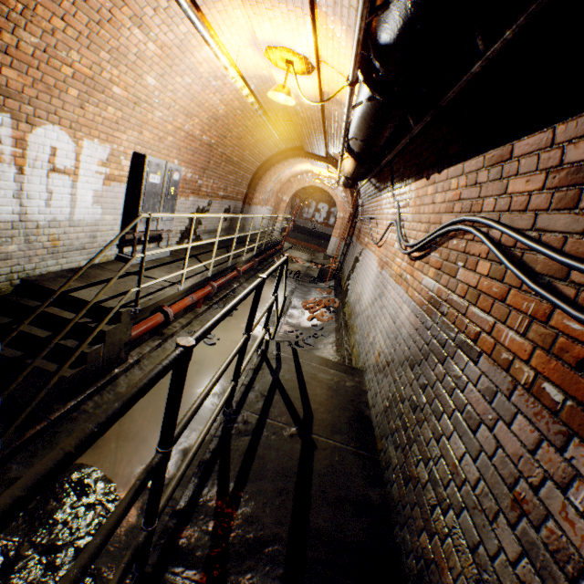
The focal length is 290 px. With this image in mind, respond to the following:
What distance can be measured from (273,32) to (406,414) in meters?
4.57

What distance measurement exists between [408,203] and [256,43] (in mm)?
3209

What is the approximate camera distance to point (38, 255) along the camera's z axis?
3.88m

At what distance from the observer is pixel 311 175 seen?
661 inches

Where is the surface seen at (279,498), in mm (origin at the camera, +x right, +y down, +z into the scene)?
(-82, 1380, 1950)

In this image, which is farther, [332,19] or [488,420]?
[332,19]

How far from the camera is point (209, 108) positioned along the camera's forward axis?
5.78m

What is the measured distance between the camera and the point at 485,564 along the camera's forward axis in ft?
3.88

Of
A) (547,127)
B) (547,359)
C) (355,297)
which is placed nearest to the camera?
(547,359)

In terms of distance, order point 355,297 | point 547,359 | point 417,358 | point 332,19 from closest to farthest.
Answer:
point 547,359 → point 417,358 → point 332,19 → point 355,297

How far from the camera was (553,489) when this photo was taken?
100 cm

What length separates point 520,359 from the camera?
1298mm

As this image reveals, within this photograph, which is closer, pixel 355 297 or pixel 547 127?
pixel 547 127

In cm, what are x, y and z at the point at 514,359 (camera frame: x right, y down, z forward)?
(102, 31, 134)

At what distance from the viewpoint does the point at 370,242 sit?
6605mm

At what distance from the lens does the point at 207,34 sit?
331 cm

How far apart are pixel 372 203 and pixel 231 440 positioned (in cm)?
640

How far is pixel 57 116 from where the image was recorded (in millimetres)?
3477

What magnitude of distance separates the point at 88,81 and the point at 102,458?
4.33m

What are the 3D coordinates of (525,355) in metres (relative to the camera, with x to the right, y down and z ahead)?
(1.02, 0.28, 1.28)

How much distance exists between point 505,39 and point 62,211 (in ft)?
16.2

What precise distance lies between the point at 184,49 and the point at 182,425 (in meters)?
4.96

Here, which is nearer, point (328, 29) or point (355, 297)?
point (328, 29)
